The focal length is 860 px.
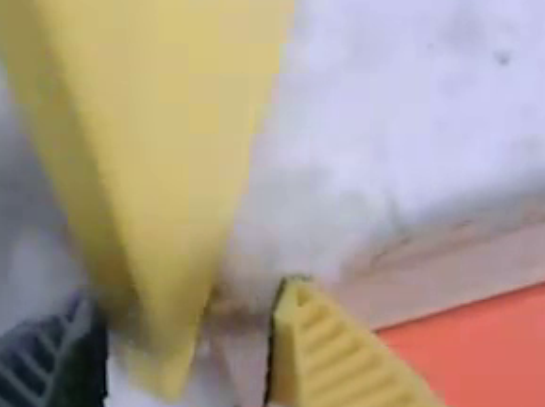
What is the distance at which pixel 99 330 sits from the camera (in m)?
0.123

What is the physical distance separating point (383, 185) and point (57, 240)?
5.3cm

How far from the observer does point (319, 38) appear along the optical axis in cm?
13.0

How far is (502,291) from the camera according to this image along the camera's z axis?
138mm

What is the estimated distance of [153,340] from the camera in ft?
0.419

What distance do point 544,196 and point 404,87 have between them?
0.096 feet

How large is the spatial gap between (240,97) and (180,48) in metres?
0.012

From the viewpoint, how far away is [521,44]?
0.135 meters

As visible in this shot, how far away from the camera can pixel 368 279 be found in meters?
0.138

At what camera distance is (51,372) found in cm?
10.8

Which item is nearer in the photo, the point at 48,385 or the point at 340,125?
the point at 48,385

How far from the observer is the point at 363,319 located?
0.137 meters

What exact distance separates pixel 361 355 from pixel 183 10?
0.172 feet

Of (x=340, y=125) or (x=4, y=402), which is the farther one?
(x=340, y=125)

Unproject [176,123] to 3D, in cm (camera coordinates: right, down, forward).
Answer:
(-1.3, -1.1, 11.8)

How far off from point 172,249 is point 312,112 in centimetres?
3.1

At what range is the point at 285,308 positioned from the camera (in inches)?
5.04

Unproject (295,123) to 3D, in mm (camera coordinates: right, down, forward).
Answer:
(4, -13, 136)

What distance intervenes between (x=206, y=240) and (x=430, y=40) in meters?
0.045

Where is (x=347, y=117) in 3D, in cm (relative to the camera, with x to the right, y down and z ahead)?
(1.2, -1.3, 13.7)

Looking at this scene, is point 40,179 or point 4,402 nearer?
point 4,402
